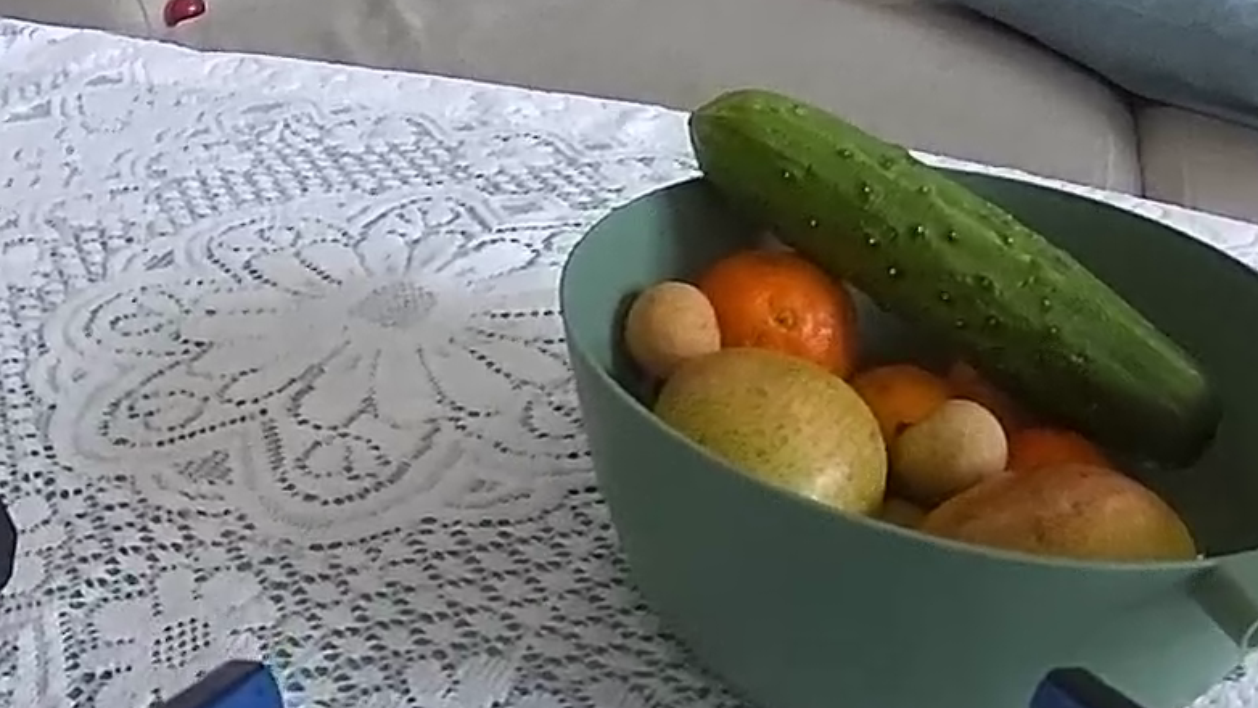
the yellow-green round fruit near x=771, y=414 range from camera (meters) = 0.267
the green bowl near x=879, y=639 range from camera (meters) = 0.211
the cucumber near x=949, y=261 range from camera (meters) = 0.297
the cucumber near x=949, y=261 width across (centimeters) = 3.6
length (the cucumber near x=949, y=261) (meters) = 0.158
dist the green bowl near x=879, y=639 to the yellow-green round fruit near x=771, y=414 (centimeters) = 7.0
